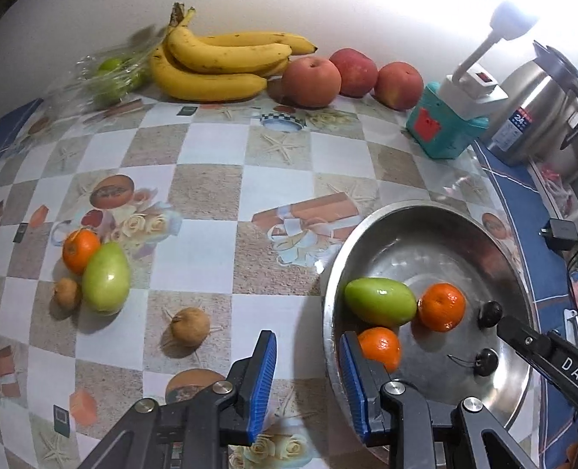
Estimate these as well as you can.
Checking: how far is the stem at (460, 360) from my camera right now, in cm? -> 18 cm.
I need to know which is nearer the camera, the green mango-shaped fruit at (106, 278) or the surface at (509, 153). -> The green mango-shaped fruit at (106, 278).
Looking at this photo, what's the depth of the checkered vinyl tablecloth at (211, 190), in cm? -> 23 cm.
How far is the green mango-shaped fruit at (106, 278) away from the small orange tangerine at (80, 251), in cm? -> 4 cm.
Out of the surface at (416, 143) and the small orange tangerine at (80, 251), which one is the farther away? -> The surface at (416, 143).
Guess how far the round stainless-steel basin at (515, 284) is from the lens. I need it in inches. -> 8 in.
